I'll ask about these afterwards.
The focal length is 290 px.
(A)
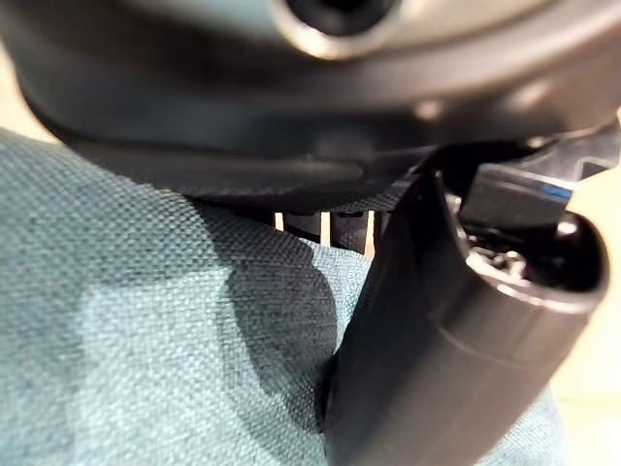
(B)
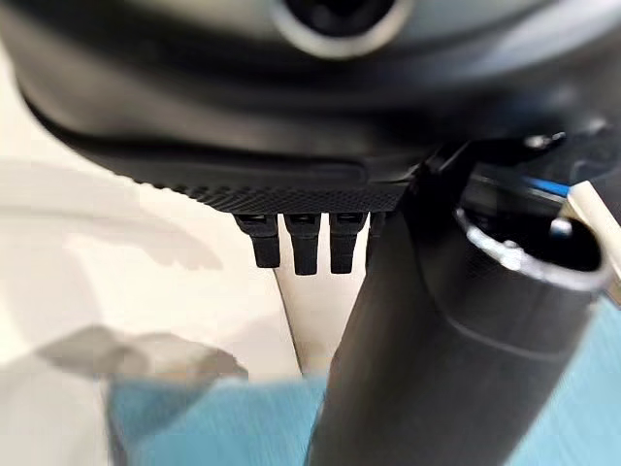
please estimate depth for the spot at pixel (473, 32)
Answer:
About 3.7 cm.
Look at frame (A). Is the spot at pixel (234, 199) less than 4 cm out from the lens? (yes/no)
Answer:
No.
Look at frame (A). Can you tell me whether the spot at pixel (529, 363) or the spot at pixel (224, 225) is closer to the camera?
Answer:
The spot at pixel (529, 363) is nearer.
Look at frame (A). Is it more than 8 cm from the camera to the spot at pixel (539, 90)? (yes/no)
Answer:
No.
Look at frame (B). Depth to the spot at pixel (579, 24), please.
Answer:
Looks like 3.6 cm.
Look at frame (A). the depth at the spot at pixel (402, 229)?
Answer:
About 6.4 cm from the camera.
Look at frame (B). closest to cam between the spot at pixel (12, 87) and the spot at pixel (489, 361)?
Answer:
Pretty sure it's the spot at pixel (489, 361).
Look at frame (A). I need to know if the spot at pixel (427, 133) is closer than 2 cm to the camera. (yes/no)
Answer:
No.
